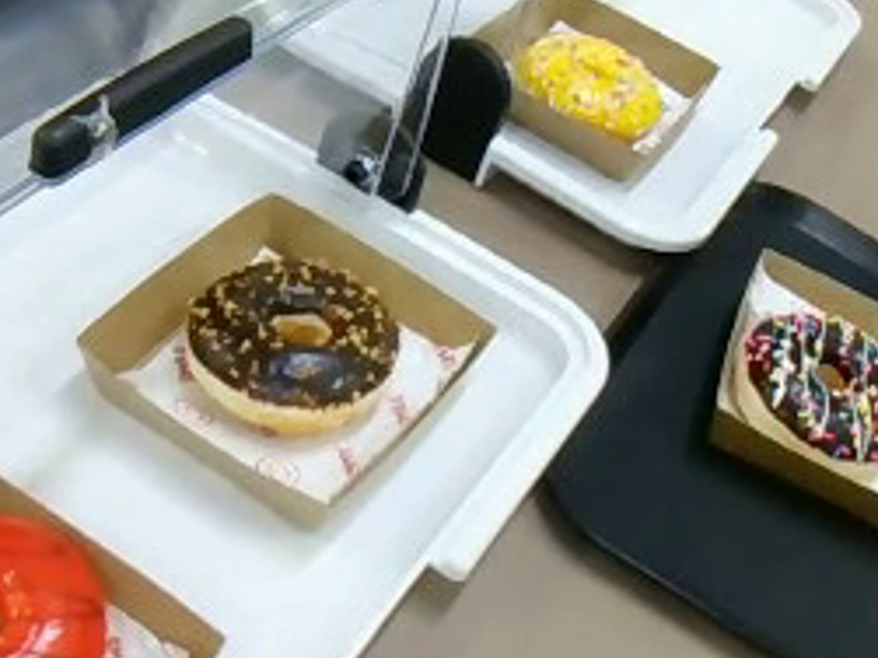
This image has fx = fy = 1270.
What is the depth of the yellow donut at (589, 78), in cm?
78.2
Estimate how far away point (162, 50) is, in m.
0.37
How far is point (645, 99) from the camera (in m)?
0.75
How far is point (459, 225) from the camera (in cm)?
68.2
